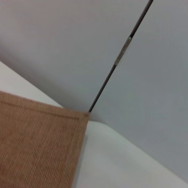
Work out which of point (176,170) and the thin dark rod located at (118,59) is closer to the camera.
Should be the thin dark rod located at (118,59).
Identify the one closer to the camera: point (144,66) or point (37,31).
It looks like point (144,66) is nearer.
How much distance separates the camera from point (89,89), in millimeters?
It's roughly 374 millimeters from the lens.
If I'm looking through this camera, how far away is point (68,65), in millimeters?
Close to 371 millimeters.
